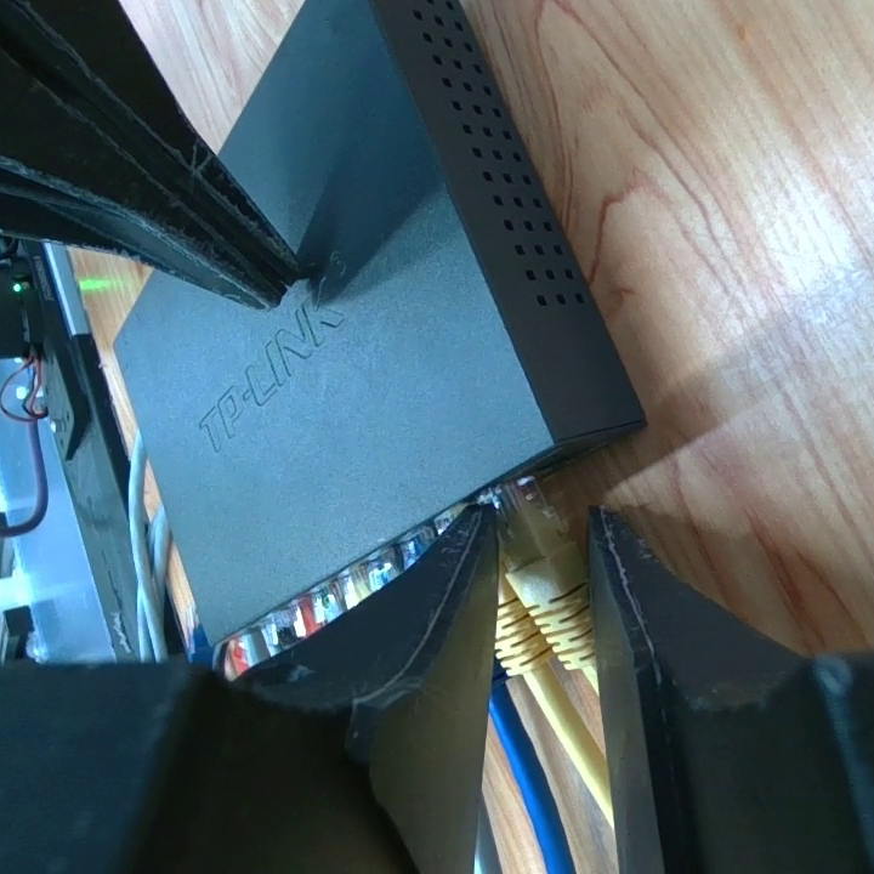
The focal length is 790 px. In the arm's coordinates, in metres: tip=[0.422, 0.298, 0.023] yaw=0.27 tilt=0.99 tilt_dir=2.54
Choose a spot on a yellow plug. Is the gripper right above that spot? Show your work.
Yellow plug: at (543, 592)
Going straight down, the gripper lands at: (548, 524)
Offset right in the picture ≈ 0.004 m
Offset up in the picture ≈ -0.012 m
Picture right, in the arm's axes = (cos(yaw), sin(yaw)) = (cos(0.27), sin(0.27)) = (0.964, 0.267)
Picture up, in the arm's axes = (-sin(yaw), cos(yaw)) = (-0.267, 0.964)
Move = offset right × picture right + offset up × picture up = 0.004 × (0.964, 0.267) + (-0.012) × (-0.267, 0.964) = (0.007, -0.011) m
Goal = tip + move = (0.422, 0.298) + (0.007, -0.011) = (0.429, 0.287) m
Distance to move = √(0.007² + (-0.011)²) = 0.013 m
Lined up (within 0.02 m)? 0.013 < 0.02, so yes
